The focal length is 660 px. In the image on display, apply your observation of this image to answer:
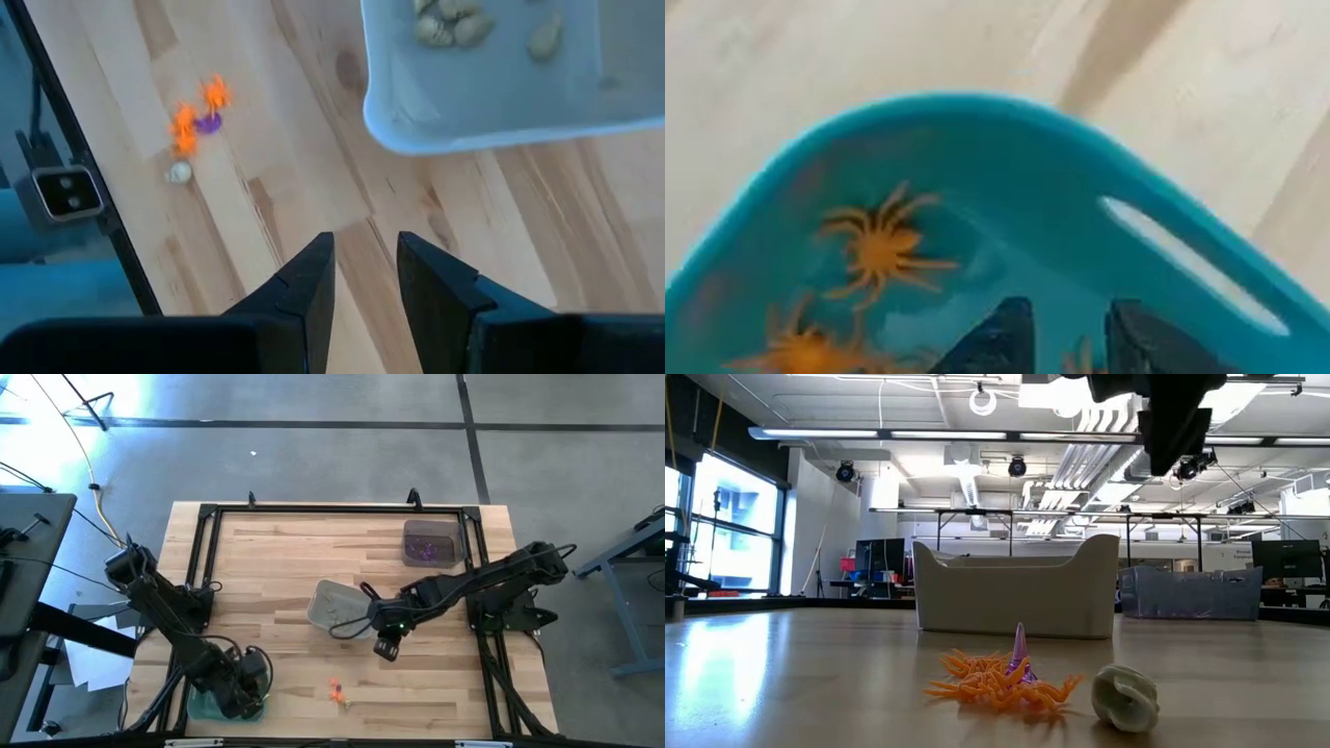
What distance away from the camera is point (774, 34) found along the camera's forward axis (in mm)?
161

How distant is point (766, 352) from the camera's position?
6.22 inches

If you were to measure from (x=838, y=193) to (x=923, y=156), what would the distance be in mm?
22

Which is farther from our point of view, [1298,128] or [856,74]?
[1298,128]

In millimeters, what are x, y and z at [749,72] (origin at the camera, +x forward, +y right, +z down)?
(160, -59, -27)

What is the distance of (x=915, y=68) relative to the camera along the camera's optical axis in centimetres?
17.0

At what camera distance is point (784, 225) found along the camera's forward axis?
15.0 cm

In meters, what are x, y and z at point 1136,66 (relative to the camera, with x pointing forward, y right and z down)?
(0.185, 0.039, -0.033)

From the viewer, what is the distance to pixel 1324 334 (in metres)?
0.114

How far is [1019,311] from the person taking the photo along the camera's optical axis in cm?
9.6

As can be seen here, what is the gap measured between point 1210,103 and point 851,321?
0.384ft

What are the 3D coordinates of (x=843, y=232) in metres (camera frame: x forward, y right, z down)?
(0.159, -0.037, 0.011)

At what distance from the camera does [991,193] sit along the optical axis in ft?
0.520

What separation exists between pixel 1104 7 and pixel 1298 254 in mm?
99

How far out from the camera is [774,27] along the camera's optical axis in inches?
6.32

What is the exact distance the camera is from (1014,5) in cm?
17.5

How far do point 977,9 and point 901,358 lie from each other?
0.300 feet

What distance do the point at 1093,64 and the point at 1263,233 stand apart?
0.076m

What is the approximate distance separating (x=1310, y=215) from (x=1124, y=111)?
0.073m
